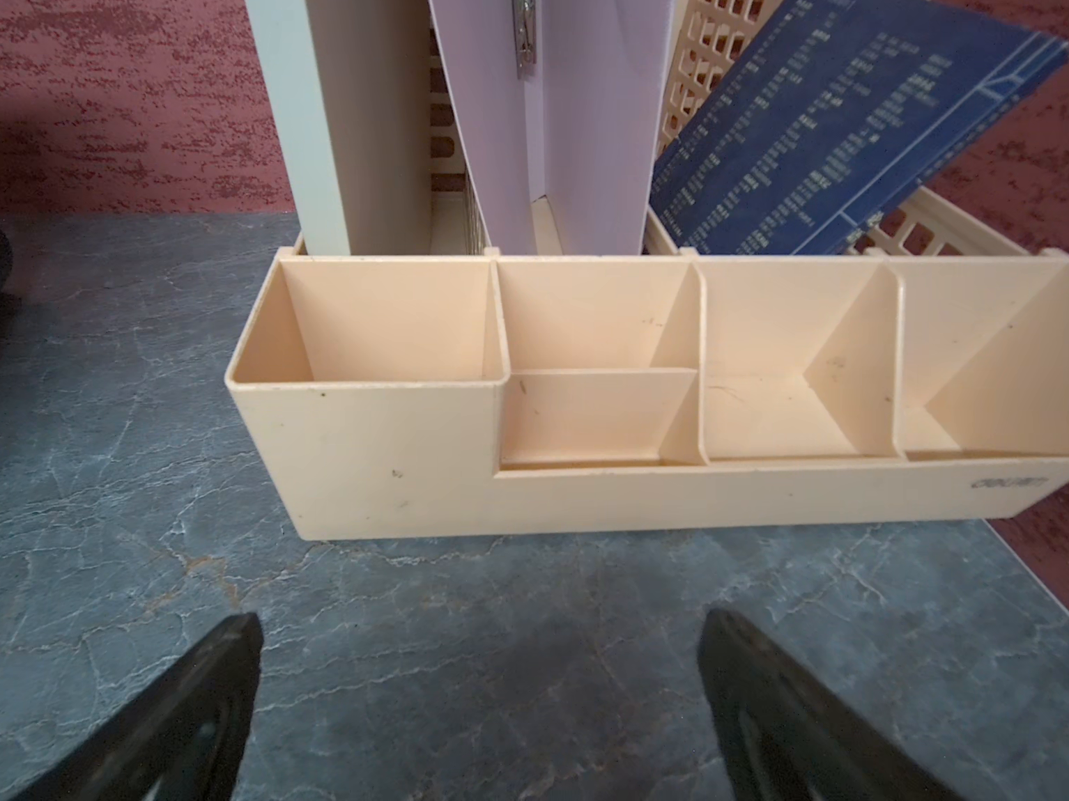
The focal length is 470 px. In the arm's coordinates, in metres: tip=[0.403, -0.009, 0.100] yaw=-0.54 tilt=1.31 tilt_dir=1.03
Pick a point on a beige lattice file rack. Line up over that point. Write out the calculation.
Beige lattice file rack: at (647, 492)
Where the gripper would land: (474, 757)
Gap right in the image ≈ 0.068 m
Gap up in the image ≈ 0.073 m
Image right, in the arm's axes = (cos(yaw), sin(yaw)) = (cos(-0.54), sin(-0.54)) = (0.858, -0.514)
Image up, in the arm's axes = (-sin(yaw), cos(yaw)) = (0.514, 0.858)
Move = gap right × image right + gap up × image up = 0.068 × (0.858, -0.514) + 0.073 × (0.514, 0.858) = (0.096, 0.028) m
New position = tip + move = (0.403, -0.009) + (0.096, 0.028) = (0.499, 0.019) m
Distance to move = √(0.096² + 0.028²) = 0.100 m
Lined up to begin with (within 0.02 m)? 0.100 ≥ 0.02, so no
